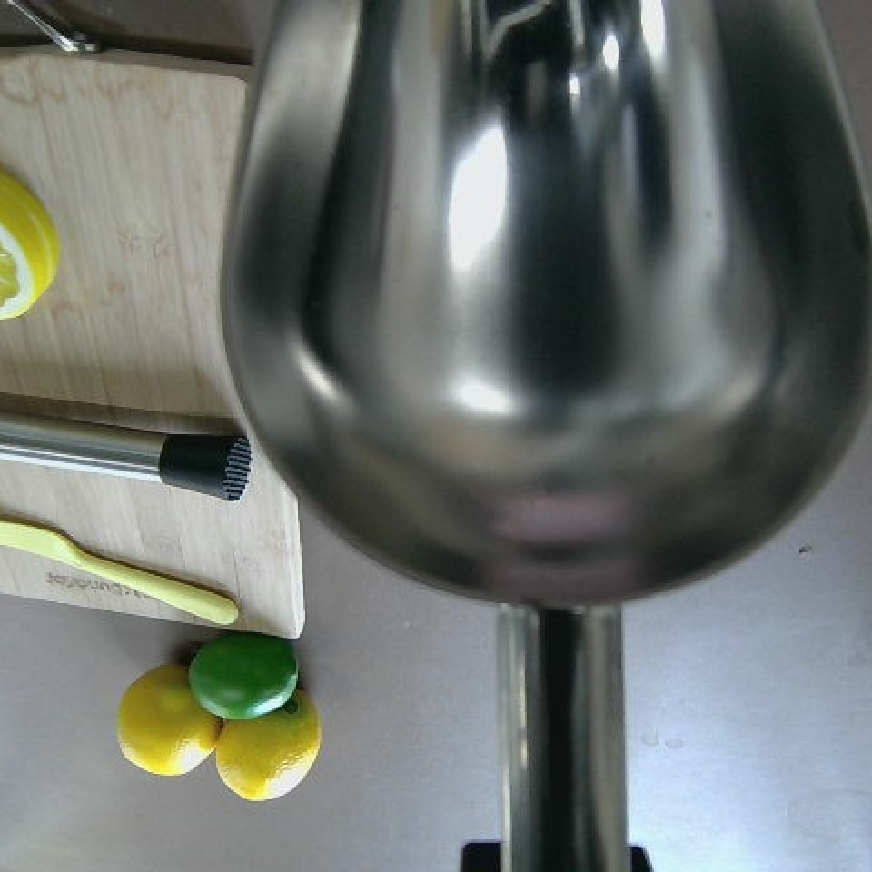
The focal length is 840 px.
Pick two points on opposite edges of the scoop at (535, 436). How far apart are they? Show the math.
True span ≈ 10.3 cm
Edge pixels: (258, 436), (847, 436)
Span in the image = 847 - 258 = 589 px
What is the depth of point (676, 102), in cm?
11.6
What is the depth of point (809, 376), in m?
0.131
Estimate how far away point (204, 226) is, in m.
0.350
